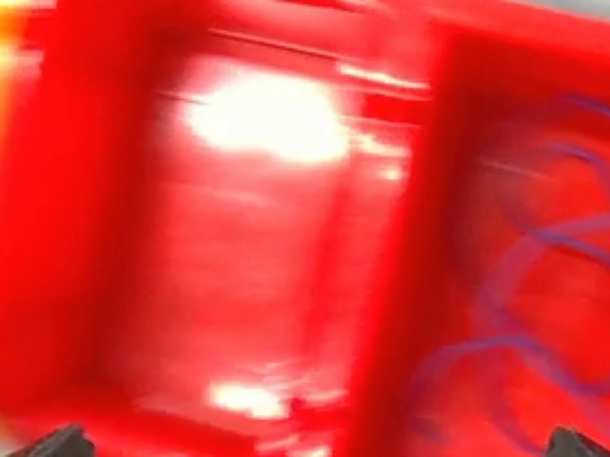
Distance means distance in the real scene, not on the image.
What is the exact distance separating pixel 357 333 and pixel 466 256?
0.273 feet

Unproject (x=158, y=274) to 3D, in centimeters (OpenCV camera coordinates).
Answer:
(-5.7, 1.9, 34.1)

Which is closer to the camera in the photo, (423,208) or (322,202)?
(423,208)

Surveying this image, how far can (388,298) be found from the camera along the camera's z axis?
0.840 ft

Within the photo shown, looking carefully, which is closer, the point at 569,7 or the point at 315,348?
the point at 315,348

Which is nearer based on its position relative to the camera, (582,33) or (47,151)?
(582,33)

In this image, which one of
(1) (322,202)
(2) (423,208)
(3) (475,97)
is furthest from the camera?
(1) (322,202)

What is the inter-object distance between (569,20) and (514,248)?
9.6 cm

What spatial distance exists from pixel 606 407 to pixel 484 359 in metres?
0.05

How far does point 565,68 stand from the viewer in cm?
24.9

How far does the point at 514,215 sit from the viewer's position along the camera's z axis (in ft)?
1.00

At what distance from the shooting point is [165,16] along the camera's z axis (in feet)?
1.04

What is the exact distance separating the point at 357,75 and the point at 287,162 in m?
0.09

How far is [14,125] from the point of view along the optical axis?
27.5 cm

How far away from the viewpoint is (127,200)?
34.4 cm

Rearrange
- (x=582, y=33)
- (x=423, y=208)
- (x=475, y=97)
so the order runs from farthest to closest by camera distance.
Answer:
(x=475, y=97) → (x=423, y=208) → (x=582, y=33)

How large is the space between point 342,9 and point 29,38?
9.8 cm

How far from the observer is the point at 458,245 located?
0.31 meters

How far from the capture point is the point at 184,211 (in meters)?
0.34

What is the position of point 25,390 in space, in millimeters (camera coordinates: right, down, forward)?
(-100, 58, 308)

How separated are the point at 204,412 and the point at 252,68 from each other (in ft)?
0.43

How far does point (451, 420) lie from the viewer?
30.8 cm

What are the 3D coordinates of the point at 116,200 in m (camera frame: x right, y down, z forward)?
(-0.073, -0.010, 0.342)
